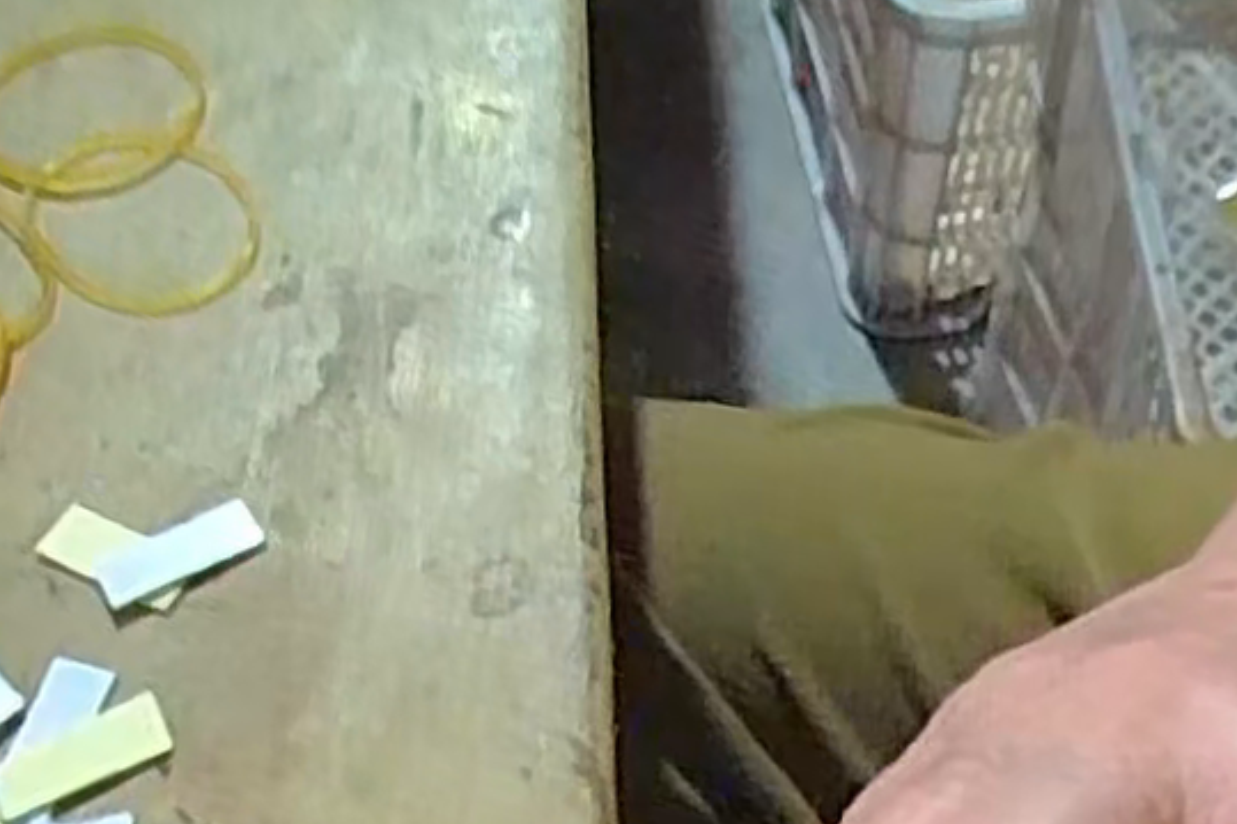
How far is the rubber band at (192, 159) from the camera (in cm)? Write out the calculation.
Edge pixels: (53, 276), (257, 209)
Actual size ≈ 4.3 cm
Size in pixels = √((257 - 53)² + (276 - 209)²) = 215 px
Focal length ≈ 1630 px
Distance from the camera = focal length × actual size / size in pixels = 1630 × 4.3 / 215 = 32.6 cm
